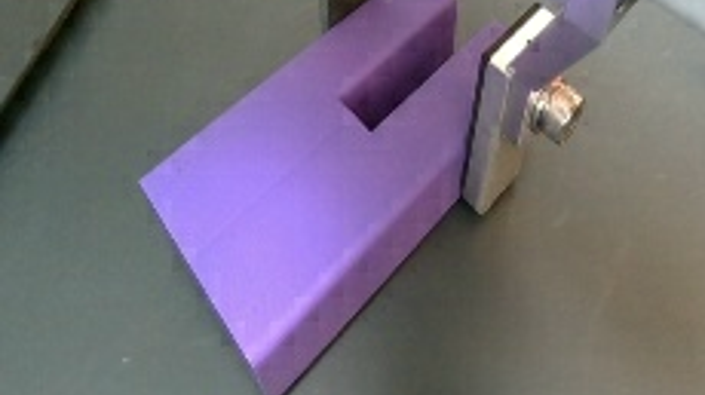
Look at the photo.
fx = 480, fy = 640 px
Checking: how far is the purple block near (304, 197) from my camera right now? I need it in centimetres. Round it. 13
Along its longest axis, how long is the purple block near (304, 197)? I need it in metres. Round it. 0.11
